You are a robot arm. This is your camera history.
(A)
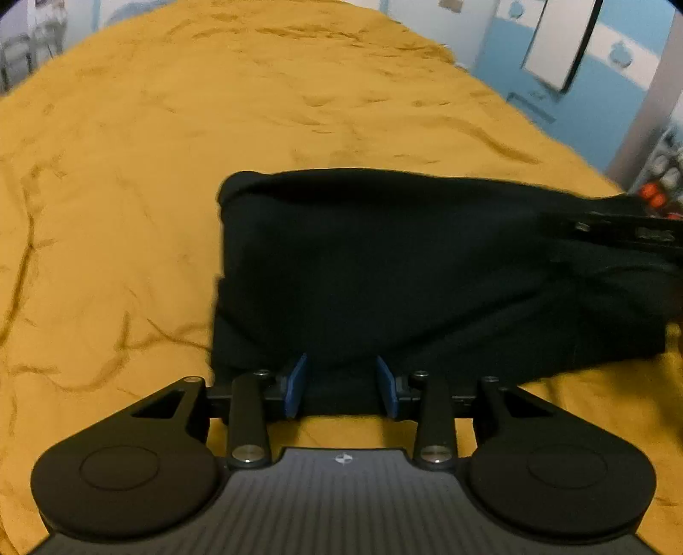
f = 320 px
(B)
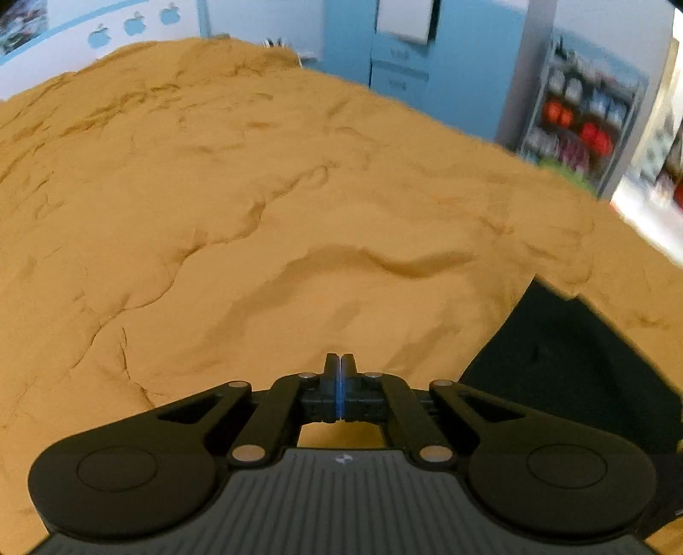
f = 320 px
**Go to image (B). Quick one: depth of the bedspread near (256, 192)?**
roughly 0.329 m

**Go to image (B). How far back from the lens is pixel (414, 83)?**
roughly 1.364 m

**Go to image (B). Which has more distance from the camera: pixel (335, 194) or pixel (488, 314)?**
pixel (335, 194)

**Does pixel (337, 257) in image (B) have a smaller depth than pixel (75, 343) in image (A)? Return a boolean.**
false

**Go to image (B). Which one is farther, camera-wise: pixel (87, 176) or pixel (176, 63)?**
pixel (176, 63)

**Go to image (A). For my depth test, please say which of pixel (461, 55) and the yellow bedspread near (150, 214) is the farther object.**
pixel (461, 55)

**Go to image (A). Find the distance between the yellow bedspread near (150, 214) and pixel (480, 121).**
roughly 0.545 m

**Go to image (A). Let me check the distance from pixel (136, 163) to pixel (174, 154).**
roughly 0.041 m

